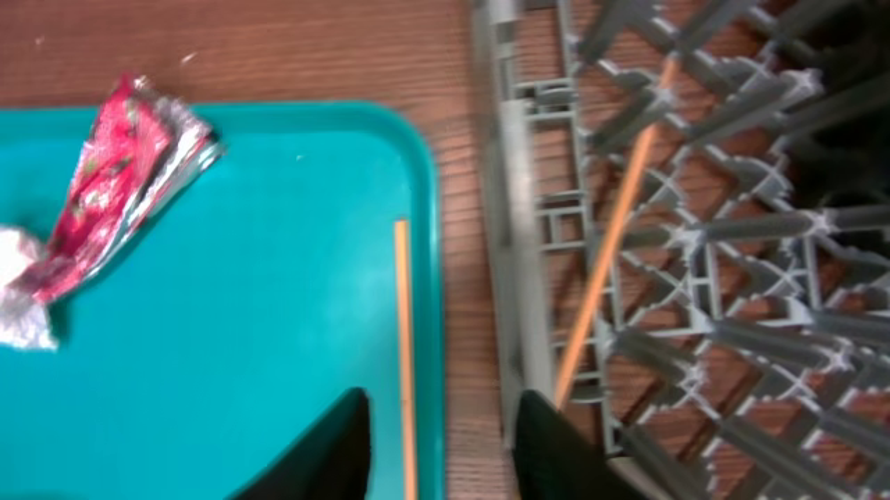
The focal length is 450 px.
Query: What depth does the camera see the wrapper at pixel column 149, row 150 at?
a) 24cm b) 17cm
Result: a
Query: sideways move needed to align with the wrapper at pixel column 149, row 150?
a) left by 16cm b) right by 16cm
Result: a
